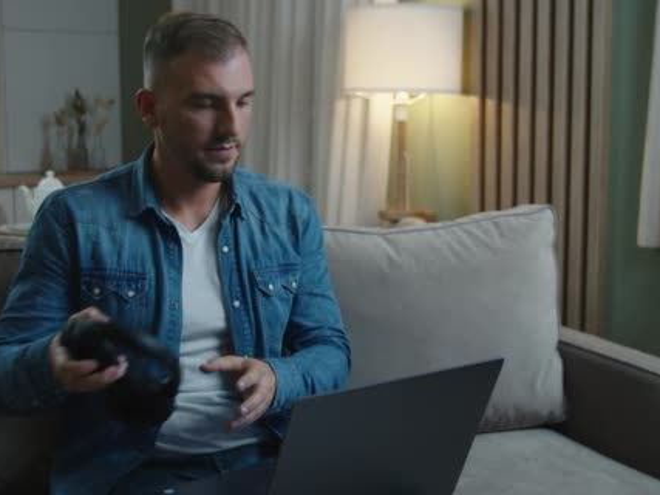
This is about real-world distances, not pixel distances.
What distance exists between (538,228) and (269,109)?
228 cm

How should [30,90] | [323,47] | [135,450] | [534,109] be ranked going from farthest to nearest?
[30,90]
[323,47]
[534,109]
[135,450]

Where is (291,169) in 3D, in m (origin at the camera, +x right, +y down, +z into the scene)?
(-0.15, -0.31, 3.98)

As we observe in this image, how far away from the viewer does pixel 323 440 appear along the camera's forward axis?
3.82 ft

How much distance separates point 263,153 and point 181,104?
2700 mm

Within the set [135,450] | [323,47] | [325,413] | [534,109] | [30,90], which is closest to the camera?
[325,413]

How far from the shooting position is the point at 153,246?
5.13ft

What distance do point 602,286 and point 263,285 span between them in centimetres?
147

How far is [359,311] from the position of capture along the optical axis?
188 centimetres

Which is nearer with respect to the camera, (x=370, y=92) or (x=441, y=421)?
(x=441, y=421)

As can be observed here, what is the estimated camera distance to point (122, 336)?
1149 millimetres

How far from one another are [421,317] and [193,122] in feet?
2.02

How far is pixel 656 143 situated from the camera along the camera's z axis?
2575 mm

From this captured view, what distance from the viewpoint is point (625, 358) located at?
6.35 feet

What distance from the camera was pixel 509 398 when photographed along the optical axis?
6.44ft

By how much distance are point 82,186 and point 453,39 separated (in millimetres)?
1870

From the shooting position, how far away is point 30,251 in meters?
1.52

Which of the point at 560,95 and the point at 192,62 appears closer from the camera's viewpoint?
the point at 192,62

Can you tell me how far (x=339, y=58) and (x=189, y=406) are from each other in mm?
2312

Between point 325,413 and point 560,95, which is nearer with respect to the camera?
point 325,413

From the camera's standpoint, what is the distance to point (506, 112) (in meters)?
3.20

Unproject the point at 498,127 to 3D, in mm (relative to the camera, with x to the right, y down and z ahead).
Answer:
(549, -391, 3264)

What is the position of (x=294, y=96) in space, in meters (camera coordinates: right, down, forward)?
(-0.14, -0.59, 3.92)
